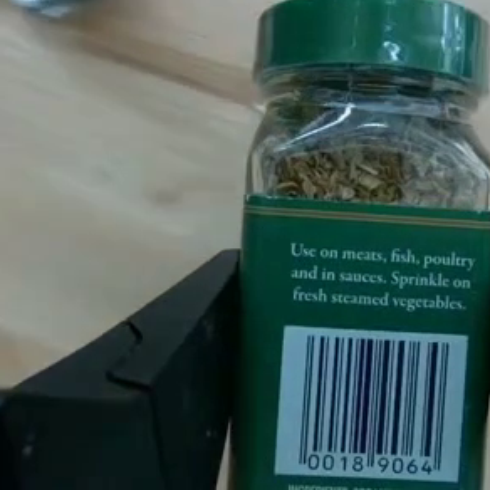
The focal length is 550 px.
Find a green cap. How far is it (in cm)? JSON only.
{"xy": [368, 39], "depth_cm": 8.4}
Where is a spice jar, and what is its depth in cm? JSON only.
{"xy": [368, 245], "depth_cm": 8.3}
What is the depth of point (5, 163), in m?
0.171
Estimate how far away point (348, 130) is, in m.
0.086
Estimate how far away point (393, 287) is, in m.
0.083
